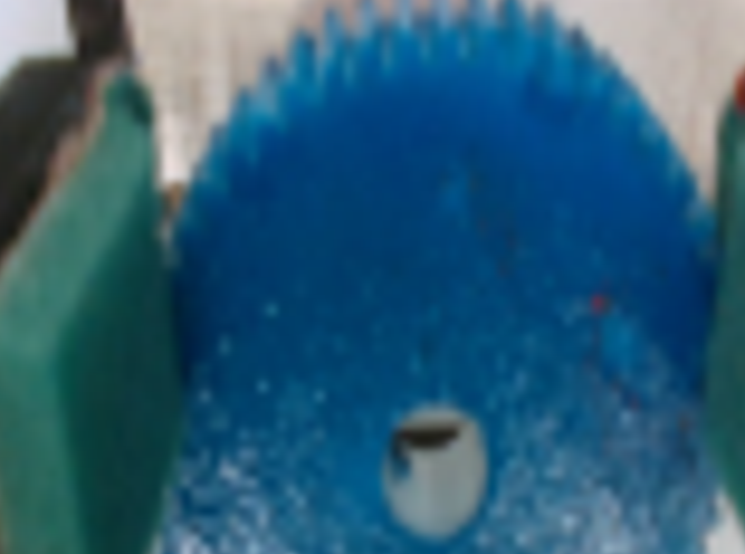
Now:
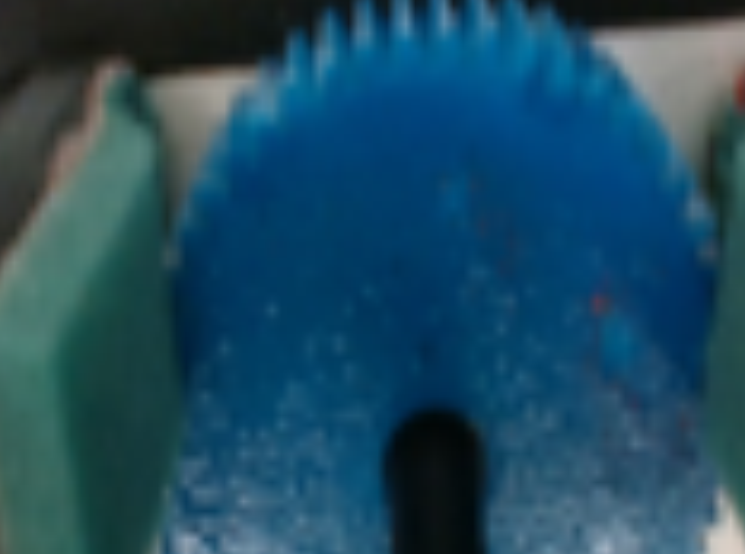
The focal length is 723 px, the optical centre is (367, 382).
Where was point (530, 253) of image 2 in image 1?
moved
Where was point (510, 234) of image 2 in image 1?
moved
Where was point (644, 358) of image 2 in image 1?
moved
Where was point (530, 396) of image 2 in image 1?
moved
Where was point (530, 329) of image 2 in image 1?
moved
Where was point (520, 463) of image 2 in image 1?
moved
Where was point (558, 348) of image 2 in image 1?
moved
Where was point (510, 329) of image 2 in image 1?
moved
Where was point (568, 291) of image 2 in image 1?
moved
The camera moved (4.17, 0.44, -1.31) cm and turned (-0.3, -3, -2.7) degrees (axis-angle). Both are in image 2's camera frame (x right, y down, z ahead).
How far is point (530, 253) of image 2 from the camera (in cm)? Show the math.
Same point in image 1: it moved, so can't triangulate
Depth by eye ≈ 9.5 cm
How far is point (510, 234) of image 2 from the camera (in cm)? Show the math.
Same point in image 1: it moved, so can't triangulate
Depth by eye ≈ 9.5 cm
